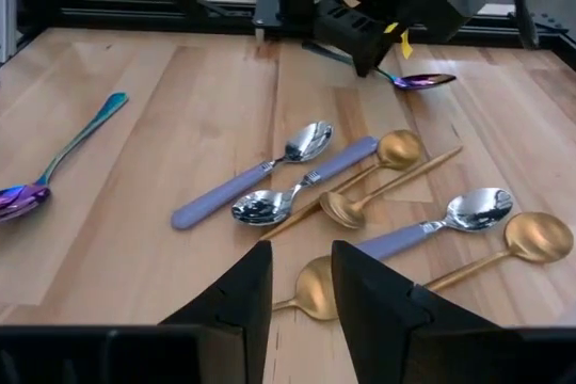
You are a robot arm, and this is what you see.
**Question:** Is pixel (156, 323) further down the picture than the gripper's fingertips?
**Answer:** Yes.

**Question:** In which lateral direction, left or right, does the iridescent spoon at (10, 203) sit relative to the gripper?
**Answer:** Left.

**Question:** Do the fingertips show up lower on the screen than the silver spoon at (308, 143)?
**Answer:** Yes.

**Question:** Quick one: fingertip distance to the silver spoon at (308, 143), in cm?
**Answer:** 20.8 cm.

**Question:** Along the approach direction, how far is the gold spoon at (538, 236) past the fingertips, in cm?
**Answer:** 12.0 cm.

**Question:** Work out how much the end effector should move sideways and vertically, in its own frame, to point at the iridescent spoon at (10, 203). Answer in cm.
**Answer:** Left: 19.4 cm, down: 3.4 cm.

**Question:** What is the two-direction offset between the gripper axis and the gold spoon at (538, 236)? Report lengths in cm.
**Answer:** Right: 17.5 cm, down: 5.7 cm.

